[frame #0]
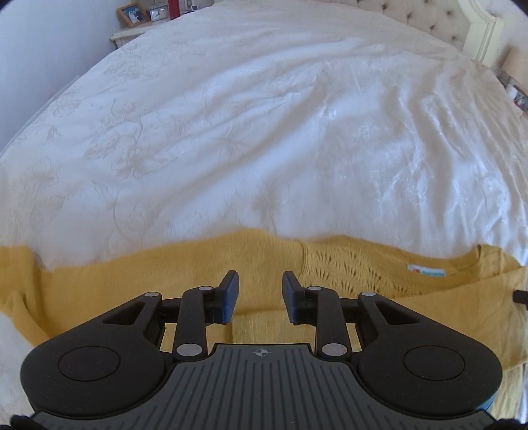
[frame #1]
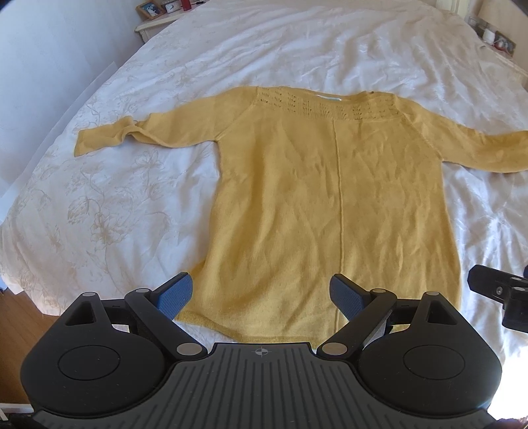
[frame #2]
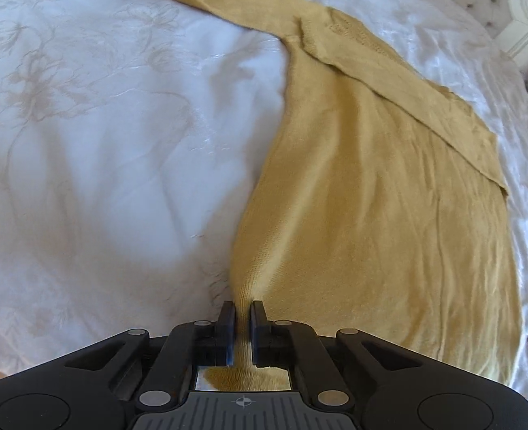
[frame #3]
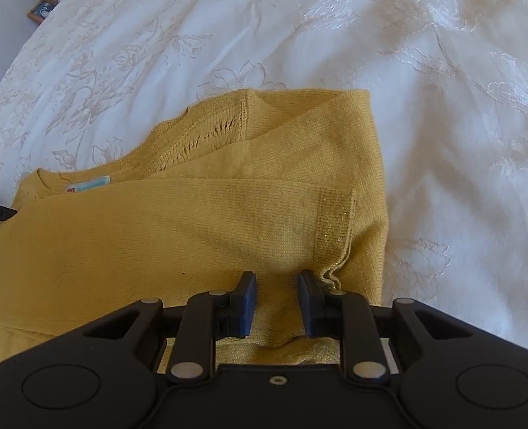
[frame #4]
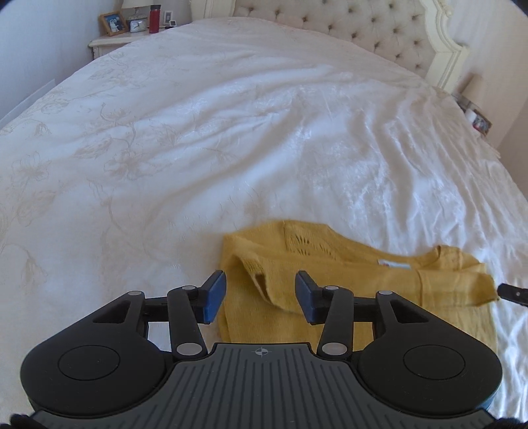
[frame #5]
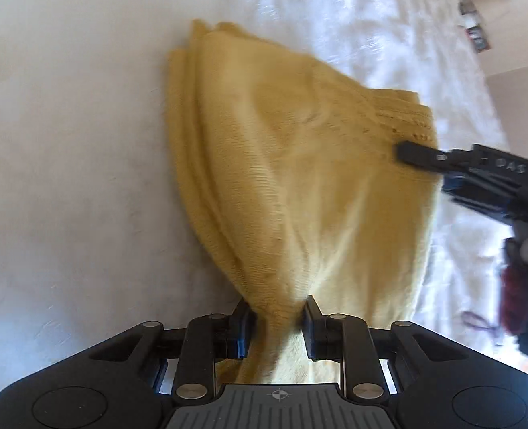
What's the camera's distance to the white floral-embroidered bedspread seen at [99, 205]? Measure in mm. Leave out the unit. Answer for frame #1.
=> 347
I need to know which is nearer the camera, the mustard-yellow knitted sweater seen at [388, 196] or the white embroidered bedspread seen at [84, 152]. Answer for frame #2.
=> white embroidered bedspread
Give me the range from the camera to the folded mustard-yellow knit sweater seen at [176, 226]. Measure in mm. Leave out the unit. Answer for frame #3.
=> 146
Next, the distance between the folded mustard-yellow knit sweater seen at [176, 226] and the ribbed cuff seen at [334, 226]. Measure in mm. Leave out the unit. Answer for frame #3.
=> 76
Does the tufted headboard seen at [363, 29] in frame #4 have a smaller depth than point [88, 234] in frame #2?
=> no
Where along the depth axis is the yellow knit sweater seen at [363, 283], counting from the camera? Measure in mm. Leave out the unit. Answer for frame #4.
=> 225
